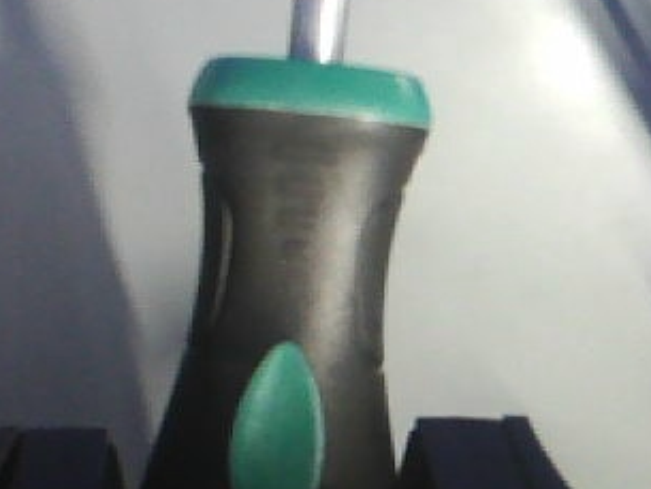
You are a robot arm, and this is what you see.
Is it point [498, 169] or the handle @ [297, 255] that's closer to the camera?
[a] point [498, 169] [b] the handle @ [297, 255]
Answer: [b]
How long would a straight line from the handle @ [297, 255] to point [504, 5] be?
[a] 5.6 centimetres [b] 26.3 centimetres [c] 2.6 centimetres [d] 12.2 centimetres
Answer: [d]
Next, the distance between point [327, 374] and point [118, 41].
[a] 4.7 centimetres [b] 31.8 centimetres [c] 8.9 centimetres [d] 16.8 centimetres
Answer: [c]
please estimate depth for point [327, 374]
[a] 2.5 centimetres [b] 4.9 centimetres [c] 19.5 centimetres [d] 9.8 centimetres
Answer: [d]
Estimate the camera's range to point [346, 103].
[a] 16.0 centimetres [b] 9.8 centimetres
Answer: [b]
